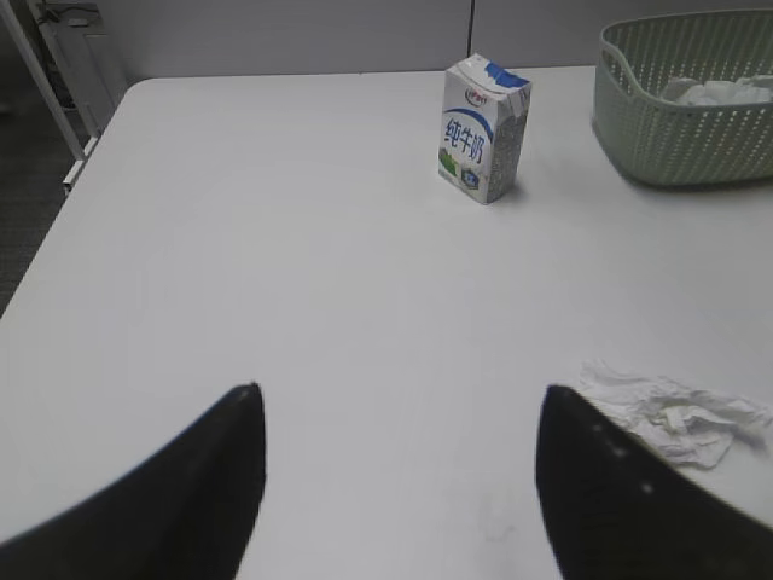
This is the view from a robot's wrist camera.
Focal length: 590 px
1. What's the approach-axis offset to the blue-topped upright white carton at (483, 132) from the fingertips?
Around 38.3 centimeters.
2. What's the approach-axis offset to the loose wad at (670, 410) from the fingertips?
Around 21.3 centimeters.
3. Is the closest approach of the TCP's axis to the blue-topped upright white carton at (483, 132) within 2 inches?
Nope.
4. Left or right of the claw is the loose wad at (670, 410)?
Right.
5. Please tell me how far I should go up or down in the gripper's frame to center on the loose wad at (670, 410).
Down: 13.4 centimeters.
